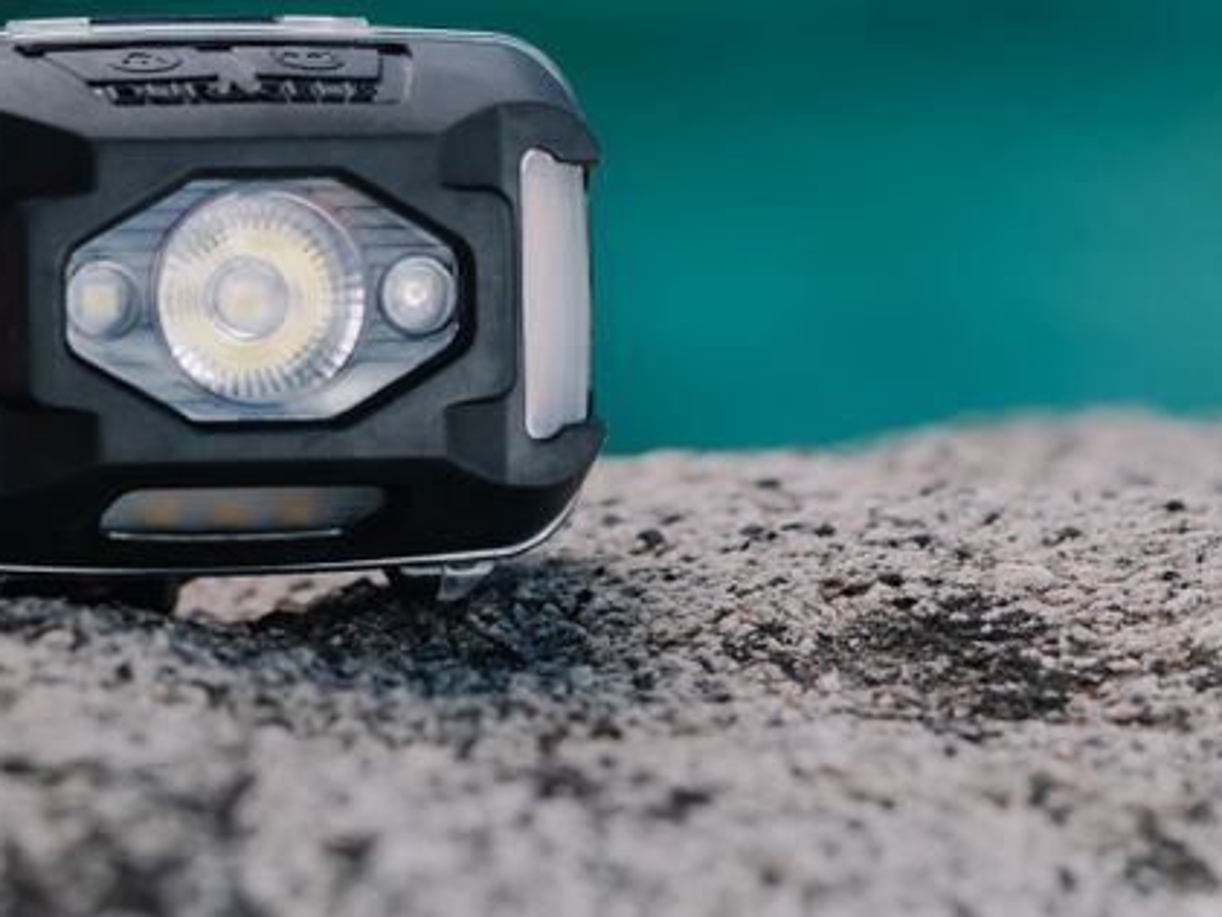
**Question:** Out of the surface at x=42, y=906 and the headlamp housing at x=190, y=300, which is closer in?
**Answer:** The surface at x=42, y=906

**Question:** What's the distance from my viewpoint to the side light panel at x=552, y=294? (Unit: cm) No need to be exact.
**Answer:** Around 34 cm

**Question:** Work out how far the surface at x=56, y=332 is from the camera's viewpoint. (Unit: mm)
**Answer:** Around 328 mm

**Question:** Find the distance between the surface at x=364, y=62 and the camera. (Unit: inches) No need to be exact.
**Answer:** Around 13 in

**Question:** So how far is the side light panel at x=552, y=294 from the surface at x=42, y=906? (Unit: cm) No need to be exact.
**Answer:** Around 9 cm

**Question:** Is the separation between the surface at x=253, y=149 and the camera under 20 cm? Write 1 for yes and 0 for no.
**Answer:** 0

